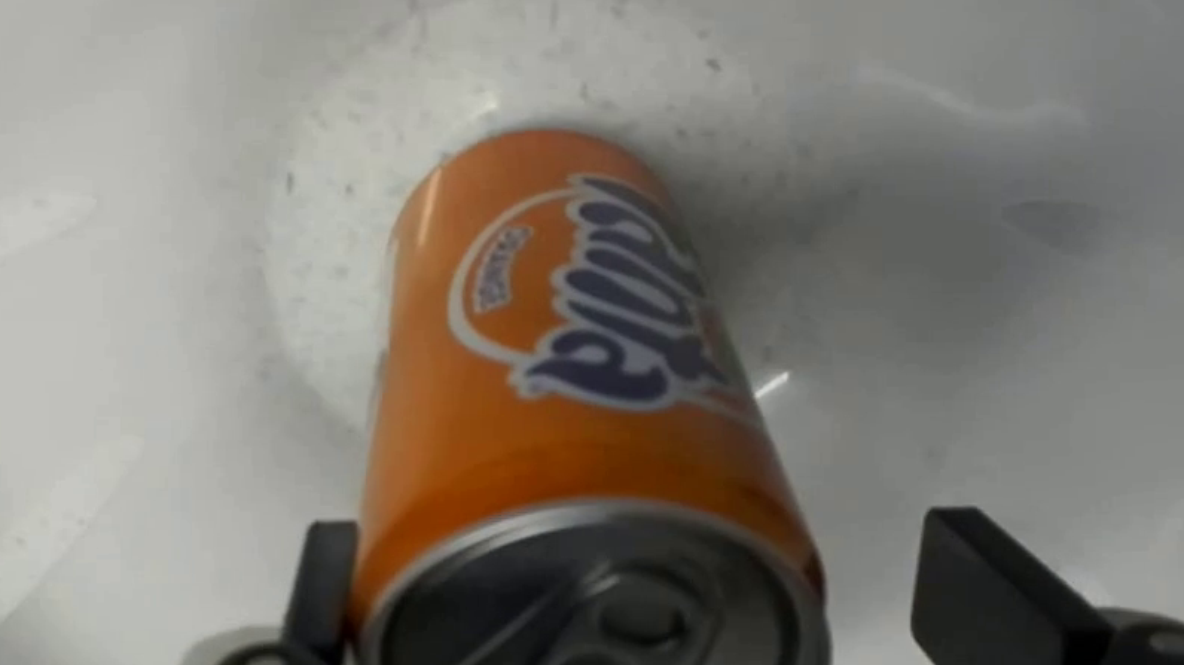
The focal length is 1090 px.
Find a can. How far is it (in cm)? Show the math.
Position in the image: (585, 588)
Opposite edges: (363, 492), (769, 441)
Apparent size = √((769 − 363)² + (492 − 441)²) = 409 px
Actual size ≈ 5.1 cm
Depth = focal length × actual size ÷ apparent size = 1090 × 5.1 ÷ 409 = 13.6 cm
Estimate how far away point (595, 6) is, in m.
0.182
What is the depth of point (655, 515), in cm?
12.0
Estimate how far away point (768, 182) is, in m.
0.200
